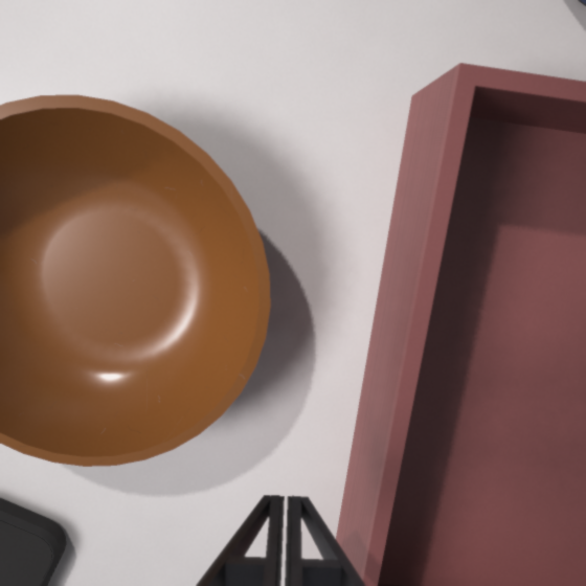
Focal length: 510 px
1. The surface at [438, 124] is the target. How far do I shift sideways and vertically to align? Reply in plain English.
The sideways and vertical offset from the gripper's axis to the surface at [438, 124] is 0.036 m right and 0.086 m up.
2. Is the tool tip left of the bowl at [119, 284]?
No
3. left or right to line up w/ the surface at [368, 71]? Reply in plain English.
To grasp the surface at [368, 71], the jaws have to slide right.
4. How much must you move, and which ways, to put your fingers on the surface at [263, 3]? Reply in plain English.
My fingers reach the surface at [263, 3] once I move 0.007 m left, 0.124 m up and 0.049 m forward.
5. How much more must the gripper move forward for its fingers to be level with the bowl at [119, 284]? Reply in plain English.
Only counting the approach direction, the bowl at [119, 284] is forward of the fingertip plane by 0.047 m.
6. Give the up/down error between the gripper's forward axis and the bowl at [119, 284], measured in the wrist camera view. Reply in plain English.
In the gripper frame, the vertical correction needed to align with the bowl at [119, 284] is 0.044 m up.
